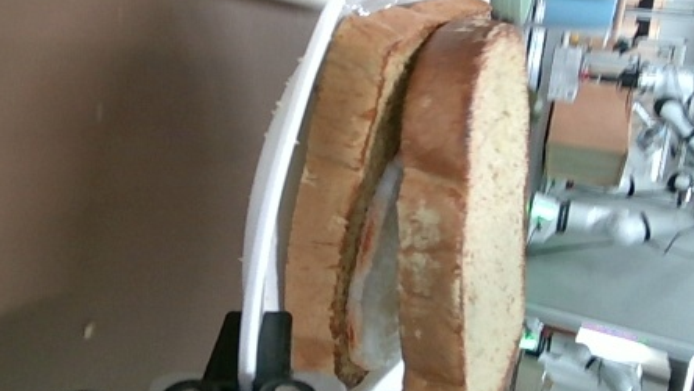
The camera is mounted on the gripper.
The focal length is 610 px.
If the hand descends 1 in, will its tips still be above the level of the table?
Yes
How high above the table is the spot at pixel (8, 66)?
Around 0.0 in
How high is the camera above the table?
Around 5.5 in
